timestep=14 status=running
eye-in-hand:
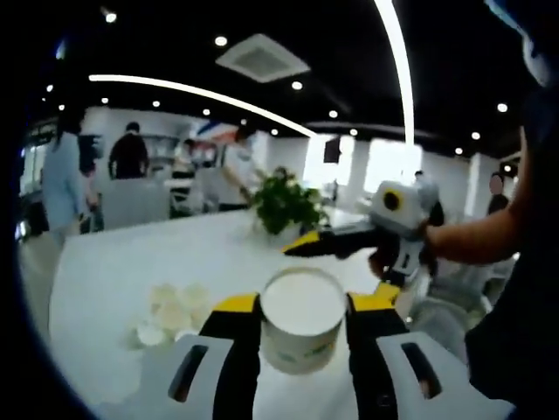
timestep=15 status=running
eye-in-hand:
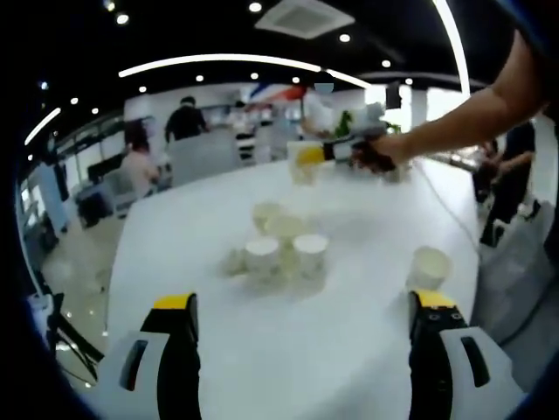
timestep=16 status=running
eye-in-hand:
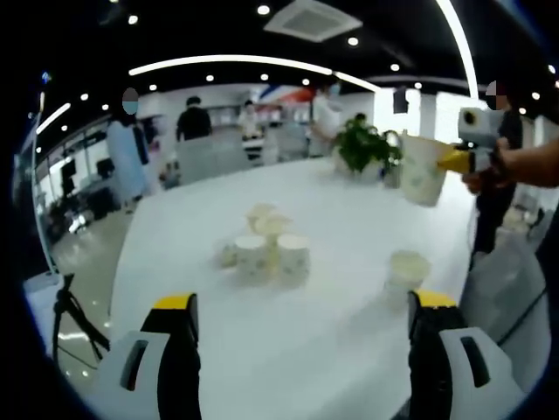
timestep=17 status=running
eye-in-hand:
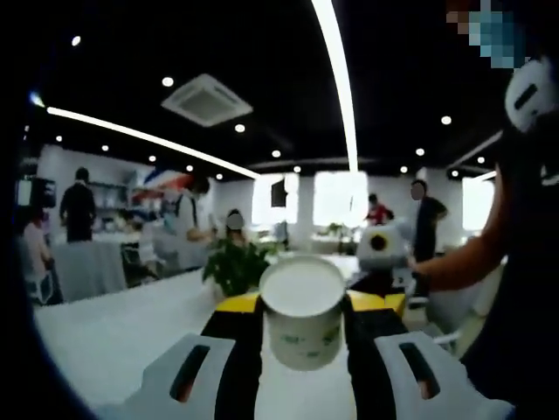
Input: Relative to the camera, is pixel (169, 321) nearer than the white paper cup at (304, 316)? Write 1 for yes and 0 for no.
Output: 0
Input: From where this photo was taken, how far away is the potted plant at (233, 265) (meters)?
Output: 0.7
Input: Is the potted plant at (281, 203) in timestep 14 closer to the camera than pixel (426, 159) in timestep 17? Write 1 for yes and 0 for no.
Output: 1
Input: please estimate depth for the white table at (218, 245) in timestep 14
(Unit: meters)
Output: 0.8
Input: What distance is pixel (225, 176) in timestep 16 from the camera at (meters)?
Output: 1.0
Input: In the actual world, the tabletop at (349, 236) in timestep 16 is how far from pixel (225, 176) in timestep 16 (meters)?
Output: 0.8
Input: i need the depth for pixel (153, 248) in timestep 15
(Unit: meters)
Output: 0.4
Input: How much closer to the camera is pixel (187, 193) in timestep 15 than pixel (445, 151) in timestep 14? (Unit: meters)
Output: 2.9
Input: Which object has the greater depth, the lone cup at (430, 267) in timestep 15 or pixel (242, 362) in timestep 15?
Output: lone cup at (430, 267) in timestep 15
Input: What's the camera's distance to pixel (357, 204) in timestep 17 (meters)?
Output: 5.1
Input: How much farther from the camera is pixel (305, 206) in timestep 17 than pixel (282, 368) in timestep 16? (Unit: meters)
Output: 5.4
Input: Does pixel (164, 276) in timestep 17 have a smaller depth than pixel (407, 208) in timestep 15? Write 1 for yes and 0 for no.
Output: 0
